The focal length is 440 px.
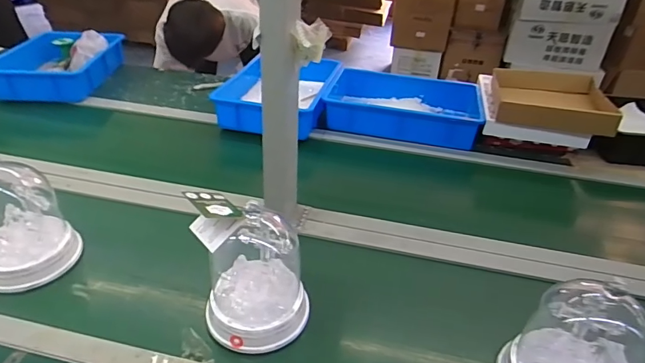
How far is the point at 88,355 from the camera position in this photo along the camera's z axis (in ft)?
2.058

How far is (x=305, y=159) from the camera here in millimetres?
1241

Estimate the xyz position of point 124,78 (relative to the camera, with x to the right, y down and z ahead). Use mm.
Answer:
(-651, -339, 1460)

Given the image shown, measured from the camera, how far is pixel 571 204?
48.81 inches

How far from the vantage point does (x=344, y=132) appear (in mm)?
1167

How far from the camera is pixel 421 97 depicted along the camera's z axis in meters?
1.336

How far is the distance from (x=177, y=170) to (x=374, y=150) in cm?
68.1

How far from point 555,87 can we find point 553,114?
0.242m

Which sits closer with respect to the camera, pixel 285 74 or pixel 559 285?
pixel 559 285

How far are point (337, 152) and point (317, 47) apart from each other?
0.555 m

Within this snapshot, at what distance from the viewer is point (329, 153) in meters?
1.234

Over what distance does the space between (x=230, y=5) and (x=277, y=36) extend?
4.146 feet

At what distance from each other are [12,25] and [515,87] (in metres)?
2.027

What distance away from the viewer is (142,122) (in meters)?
1.465

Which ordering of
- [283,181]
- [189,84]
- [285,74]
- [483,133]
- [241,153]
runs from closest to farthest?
[285,74], [283,181], [483,133], [241,153], [189,84]

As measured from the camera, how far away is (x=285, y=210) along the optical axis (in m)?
0.836

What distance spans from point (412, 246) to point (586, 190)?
2.081 ft

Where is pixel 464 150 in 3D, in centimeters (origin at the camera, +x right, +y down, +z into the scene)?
(36.9, -7.9, 115.4)

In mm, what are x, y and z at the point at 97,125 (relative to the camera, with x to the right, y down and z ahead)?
(-770, -190, 1517)

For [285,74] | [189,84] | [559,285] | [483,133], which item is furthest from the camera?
[189,84]

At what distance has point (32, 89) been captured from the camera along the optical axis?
4.130 feet

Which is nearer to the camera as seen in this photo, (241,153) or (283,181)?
(283,181)

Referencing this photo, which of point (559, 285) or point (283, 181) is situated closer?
point (559, 285)
